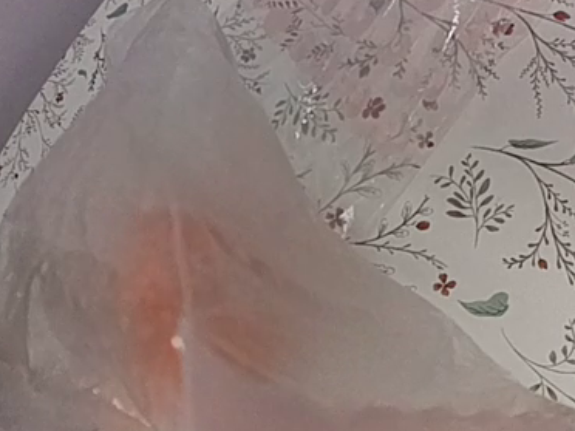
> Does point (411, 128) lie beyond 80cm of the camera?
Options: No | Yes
No
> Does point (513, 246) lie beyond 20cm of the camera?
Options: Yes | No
Yes
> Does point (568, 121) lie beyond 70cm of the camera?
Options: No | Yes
No
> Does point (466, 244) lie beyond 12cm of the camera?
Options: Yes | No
Yes
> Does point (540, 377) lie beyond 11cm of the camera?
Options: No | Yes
Yes
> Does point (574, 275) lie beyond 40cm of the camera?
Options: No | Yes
No
